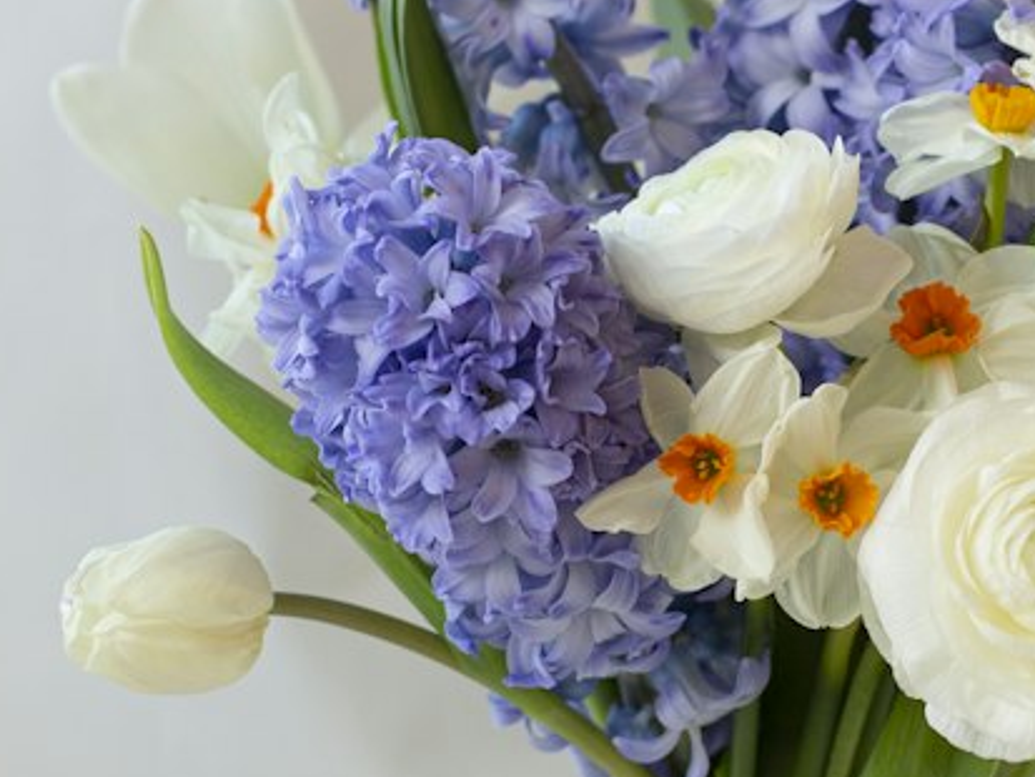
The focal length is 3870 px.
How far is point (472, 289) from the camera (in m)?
0.808
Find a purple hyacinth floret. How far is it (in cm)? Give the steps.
Location: (482, 407)
Endpoints: (354, 166), (662, 748)
Apparent size = sqrt((662 - 354)**2 + (748 - 166)**2) = 658 px
Actual size ~ 13.9 cm
Depth = focal length * actual size / apparent size = 3870 * 13.9 / 658 = 81.8 cm
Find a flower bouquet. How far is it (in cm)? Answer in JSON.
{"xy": [855, 389], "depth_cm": 86.7}
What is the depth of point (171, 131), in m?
0.945
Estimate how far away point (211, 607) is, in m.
0.869
